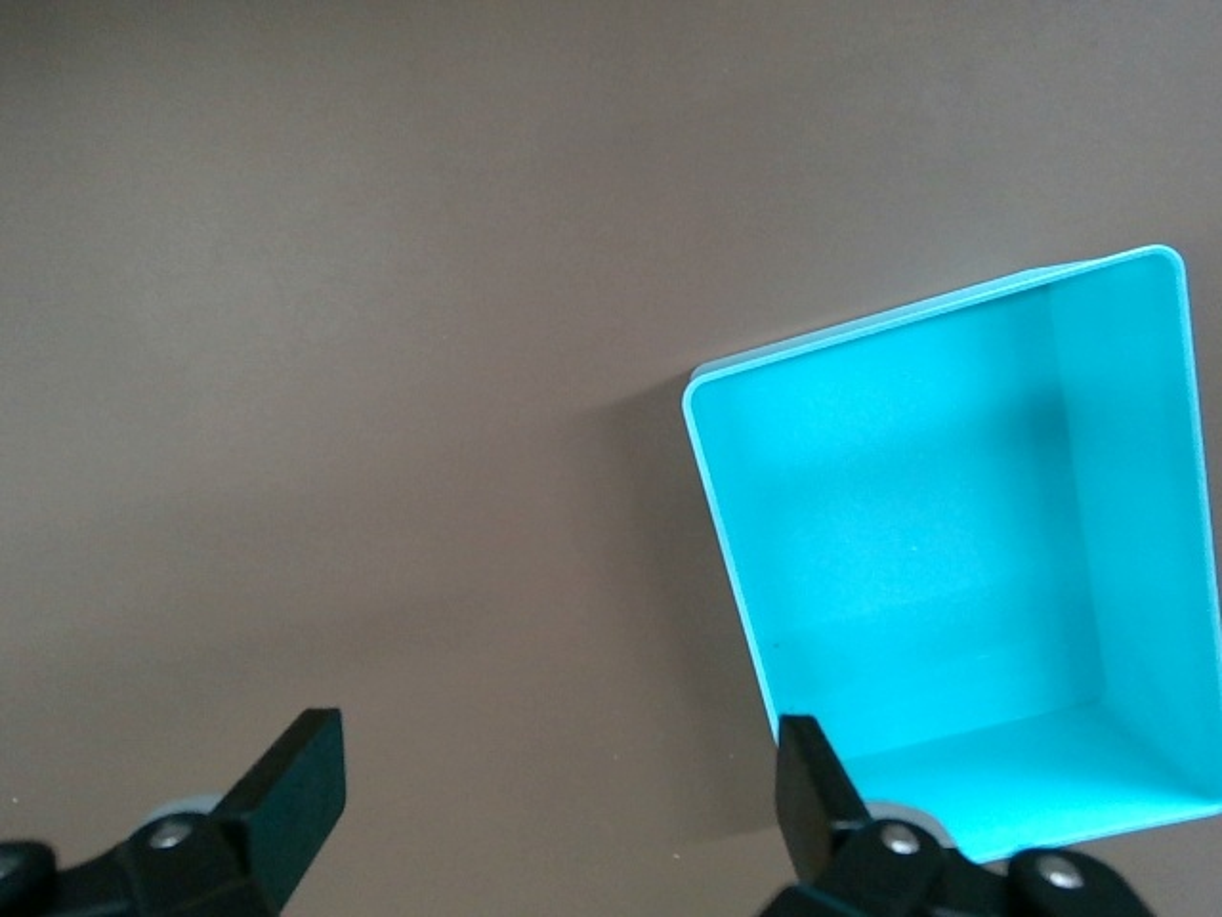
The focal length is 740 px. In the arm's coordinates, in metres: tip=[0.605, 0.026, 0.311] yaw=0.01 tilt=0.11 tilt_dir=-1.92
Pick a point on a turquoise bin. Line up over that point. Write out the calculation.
Turquoise bin: pixel (957, 478)
Spot straight below the gripper: (613, 447)
Error right in the picture ~ 0.219 m
Error up in the picture ~ -0.020 m
Picture right, in the arm's axes = (cos(yaw), sin(yaw)) = (cos(0.01), sin(0.01)) = (1.000, 0.010)
Picture up, in the arm's axes = (-sin(yaw), cos(yaw)) = (-0.010, 1.000)
Move = error right * picture right + error up * picture up = 0.219 * (1.000, 0.010) + (-0.020) * (-0.010, 1.000) = (0.219, -0.018) m
New position = tip + move = (0.605, 0.026) + (0.219, -0.018) = (0.824, 0.008) m
Length of the move = sqrt(0.219**2 + (-0.018)**2) = 0.220 m
Already lined up (within 0.02 m)? 0.220 >= 0.02, so no
